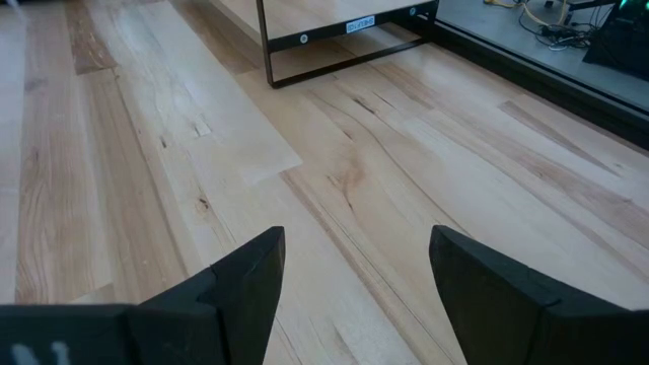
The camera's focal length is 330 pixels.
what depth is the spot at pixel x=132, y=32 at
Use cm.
It's about 40.3 cm away.

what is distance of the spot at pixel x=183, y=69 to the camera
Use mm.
Maybe 337 mm.

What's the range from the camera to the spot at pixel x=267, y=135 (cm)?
The camera is 26.1 cm from the spot at pixel x=267, y=135.

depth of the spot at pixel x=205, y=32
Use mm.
That's 402 mm.

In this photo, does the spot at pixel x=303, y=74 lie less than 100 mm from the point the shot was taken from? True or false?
false

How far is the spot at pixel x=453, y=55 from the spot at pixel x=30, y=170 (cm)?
They're about 39.3 cm apart.

